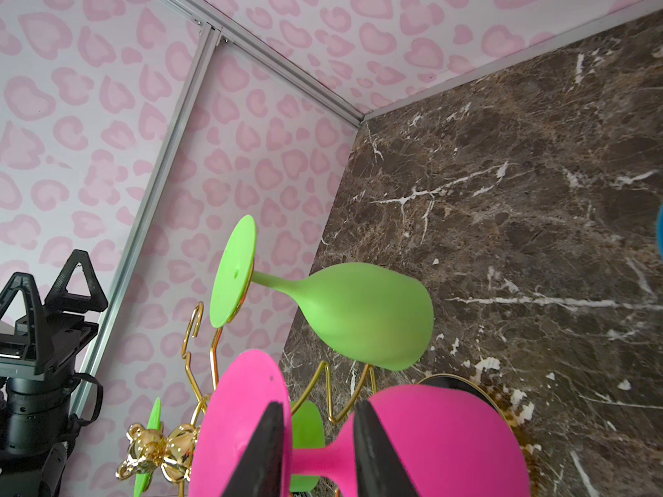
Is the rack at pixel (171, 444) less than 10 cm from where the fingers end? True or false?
False
